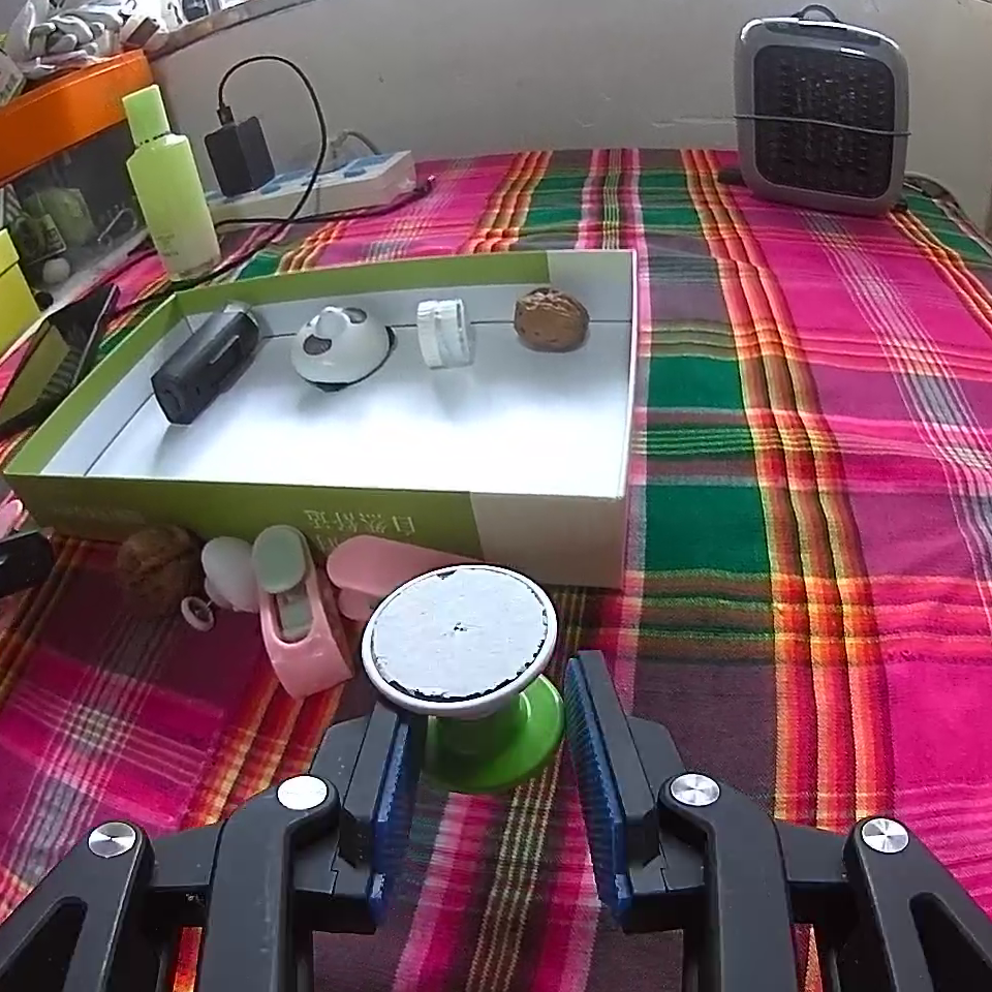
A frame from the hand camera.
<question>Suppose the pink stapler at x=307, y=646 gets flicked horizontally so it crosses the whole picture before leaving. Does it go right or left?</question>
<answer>right</answer>
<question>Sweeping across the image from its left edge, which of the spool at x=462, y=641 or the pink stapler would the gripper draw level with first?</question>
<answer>the pink stapler</answer>
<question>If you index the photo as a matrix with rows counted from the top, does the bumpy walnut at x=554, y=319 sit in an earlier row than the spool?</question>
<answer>yes</answer>
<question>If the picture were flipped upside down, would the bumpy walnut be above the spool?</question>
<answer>no</answer>
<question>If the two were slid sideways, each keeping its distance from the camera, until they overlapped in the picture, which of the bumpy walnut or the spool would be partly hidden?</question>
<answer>the bumpy walnut</answer>
